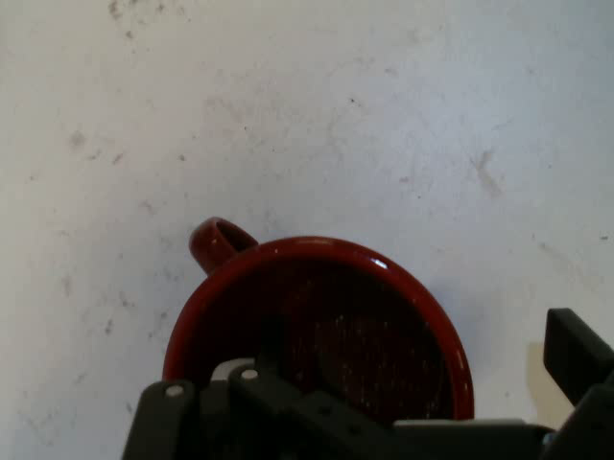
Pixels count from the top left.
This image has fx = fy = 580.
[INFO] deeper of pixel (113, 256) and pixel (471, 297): pixel (113, 256)
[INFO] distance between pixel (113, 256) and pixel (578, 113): 23.6 cm
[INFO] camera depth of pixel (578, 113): 25.9 cm
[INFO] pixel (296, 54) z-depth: 29.3 cm
